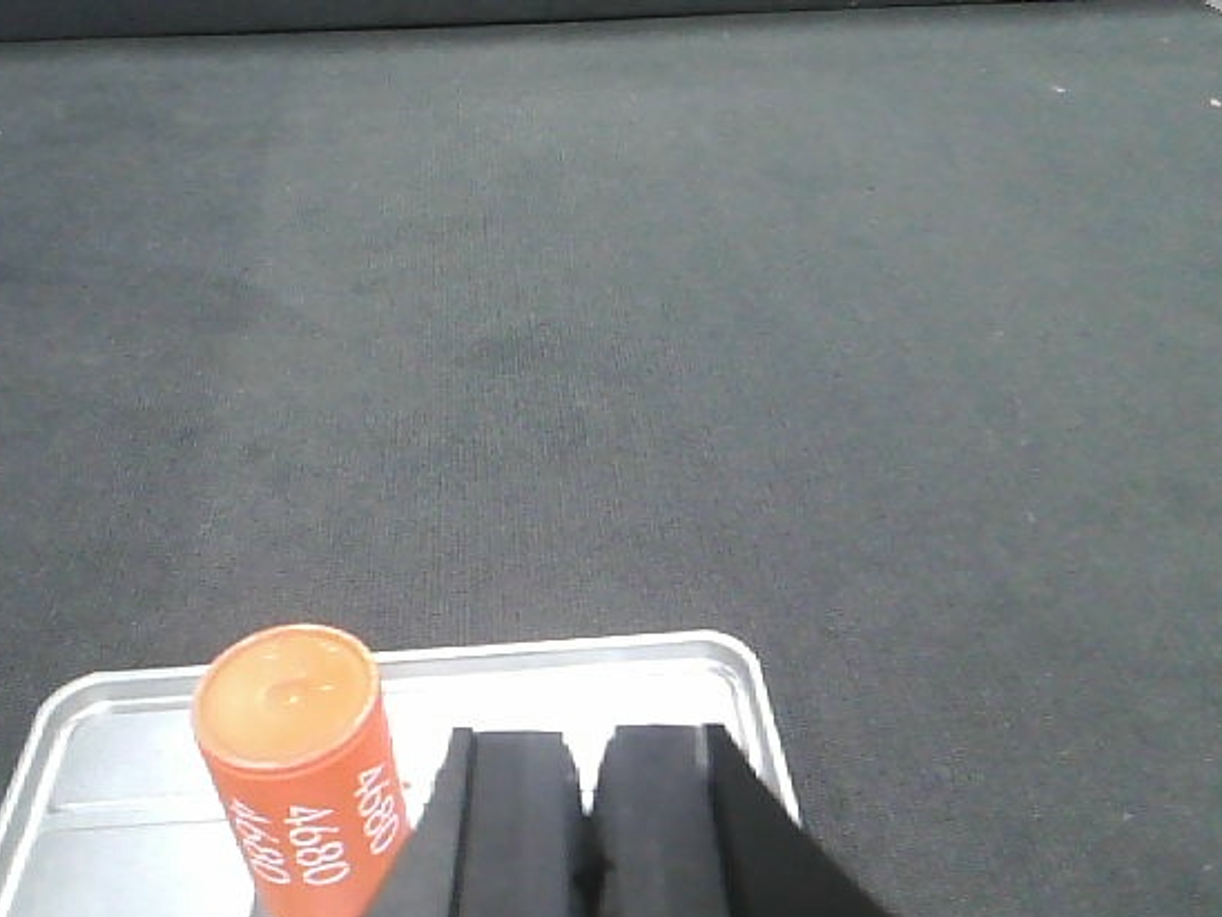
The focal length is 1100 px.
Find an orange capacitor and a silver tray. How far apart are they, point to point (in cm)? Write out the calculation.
Orange capacitor: pixel (302, 782), depth ~ 25.6 cm
Silver tray: pixel (108, 757), depth ~ 34.3 cm
Gap across the image ~ 8.2 cm
Depth gap = 34.3 - 25.6 = 8.7 cm
Distance = sqrt(gap across the image**2 + depth gap**2) = sqrt(8.2**2 + 8.7**2) = 12.0 cm
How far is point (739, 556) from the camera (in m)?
0.417
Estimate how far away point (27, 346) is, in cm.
52.4
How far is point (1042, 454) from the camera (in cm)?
46.3
